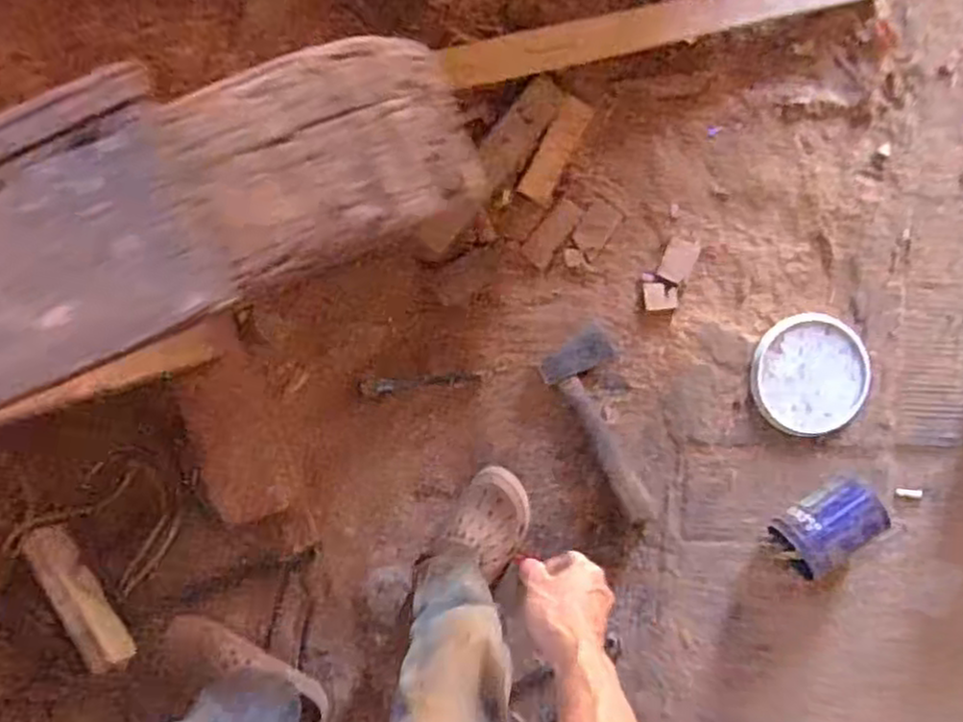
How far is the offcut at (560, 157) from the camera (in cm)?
116.2
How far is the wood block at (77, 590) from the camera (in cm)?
120.8
